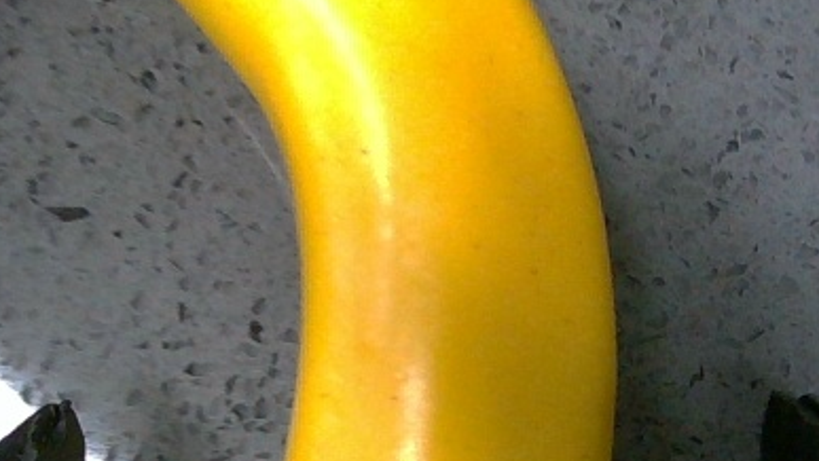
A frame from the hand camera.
Prompt: How far sideways, vertically and forward or back is the yellow banana at column 392, row 244 from the tool tip? Tell me briefly.
Response: That's 1mm left, 23mm up and 3mm forward.

